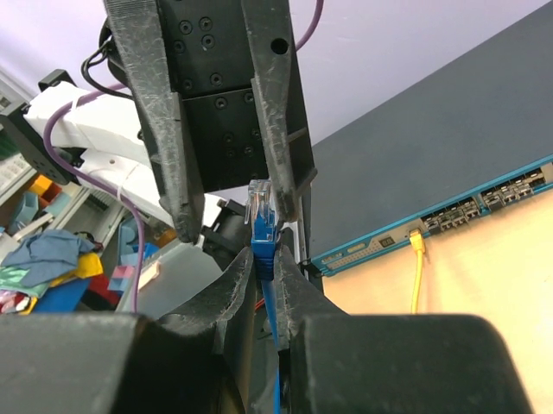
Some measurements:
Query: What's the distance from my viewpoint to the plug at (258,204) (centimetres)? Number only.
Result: 13.5
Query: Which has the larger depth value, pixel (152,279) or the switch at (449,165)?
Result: pixel (152,279)
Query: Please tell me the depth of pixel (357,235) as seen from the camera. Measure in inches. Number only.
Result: 16.7
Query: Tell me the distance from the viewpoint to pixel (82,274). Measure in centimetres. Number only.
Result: 175.1
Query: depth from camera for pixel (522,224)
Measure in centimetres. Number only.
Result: 33.9
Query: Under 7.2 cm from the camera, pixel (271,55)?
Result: No
